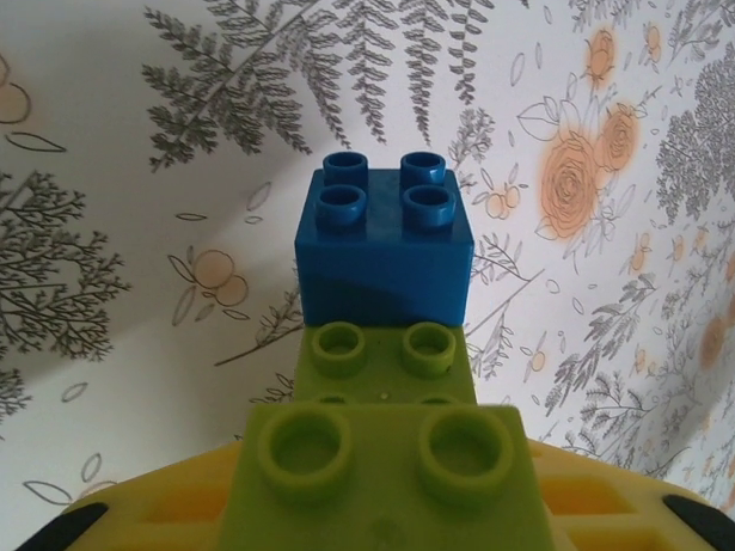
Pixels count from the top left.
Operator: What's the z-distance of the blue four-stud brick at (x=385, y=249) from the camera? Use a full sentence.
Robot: The range from the camera to the blue four-stud brick at (x=385, y=249) is 7.9 centimeters.
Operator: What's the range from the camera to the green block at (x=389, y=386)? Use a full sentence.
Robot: The green block at (x=389, y=386) sits 7.8 centimeters from the camera.
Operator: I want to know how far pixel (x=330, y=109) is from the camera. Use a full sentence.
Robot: In camera coordinates, pixel (x=330, y=109) has a depth of 13.0 centimeters.
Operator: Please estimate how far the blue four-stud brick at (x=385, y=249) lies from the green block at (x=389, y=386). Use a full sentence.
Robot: The straight-line distance between the blue four-stud brick at (x=385, y=249) and the green block at (x=389, y=386) is 2.3 centimeters.
